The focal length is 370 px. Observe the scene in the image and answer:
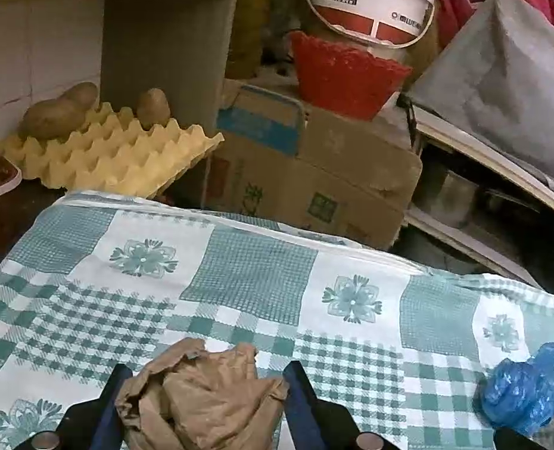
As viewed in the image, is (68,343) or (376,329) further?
(376,329)

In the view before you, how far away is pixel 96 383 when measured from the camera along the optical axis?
164mm

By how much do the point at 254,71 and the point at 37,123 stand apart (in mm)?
460

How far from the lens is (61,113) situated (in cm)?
47.6

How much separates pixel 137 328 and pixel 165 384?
0.124 metres

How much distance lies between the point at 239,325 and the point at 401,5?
79.6 cm

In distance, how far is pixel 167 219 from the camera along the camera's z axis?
0.291 meters

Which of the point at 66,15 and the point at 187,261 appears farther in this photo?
the point at 66,15

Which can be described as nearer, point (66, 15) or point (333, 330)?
point (333, 330)

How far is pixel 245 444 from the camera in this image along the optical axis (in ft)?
0.278

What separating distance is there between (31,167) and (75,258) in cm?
28.9

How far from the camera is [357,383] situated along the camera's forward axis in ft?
0.692

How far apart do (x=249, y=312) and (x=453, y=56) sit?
81.2cm

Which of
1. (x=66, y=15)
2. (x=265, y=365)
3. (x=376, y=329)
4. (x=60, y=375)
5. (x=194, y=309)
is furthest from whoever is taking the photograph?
(x=66, y=15)

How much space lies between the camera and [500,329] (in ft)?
0.953

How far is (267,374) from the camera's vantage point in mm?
201

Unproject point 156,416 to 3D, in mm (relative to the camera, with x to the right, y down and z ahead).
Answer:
(-31, 52, 86)

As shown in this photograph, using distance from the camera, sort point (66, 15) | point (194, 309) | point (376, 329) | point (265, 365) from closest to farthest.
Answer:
point (265, 365) → point (194, 309) → point (376, 329) → point (66, 15)

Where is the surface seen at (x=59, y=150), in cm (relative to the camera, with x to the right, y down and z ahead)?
(-31.1, -12.1, 46.6)

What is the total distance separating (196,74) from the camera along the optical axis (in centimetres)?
58.9

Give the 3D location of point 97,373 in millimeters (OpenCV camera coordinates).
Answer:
(-95, 79, 169)

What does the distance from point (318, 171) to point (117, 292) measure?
0.458 meters

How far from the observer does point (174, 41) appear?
1.879ft
